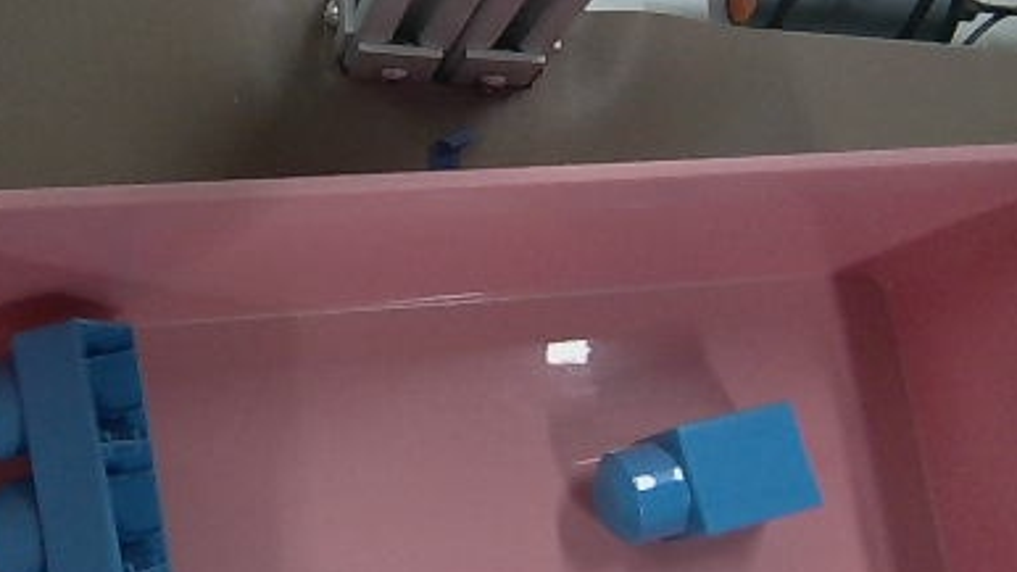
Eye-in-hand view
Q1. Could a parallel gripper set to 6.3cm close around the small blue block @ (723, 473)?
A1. yep

